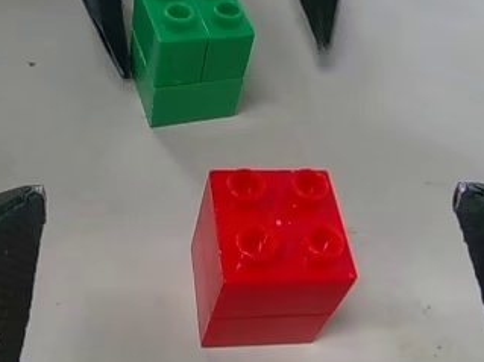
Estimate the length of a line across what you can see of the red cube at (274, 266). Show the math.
Actual size ≈ 4.6 cm
Edges: (271, 170), (277, 344)
Size in the image = √((277 − 271)² + (344 − 170)²) = 174 px
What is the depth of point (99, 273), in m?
0.16
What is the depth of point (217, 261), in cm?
13.3
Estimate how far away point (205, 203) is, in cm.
14.8
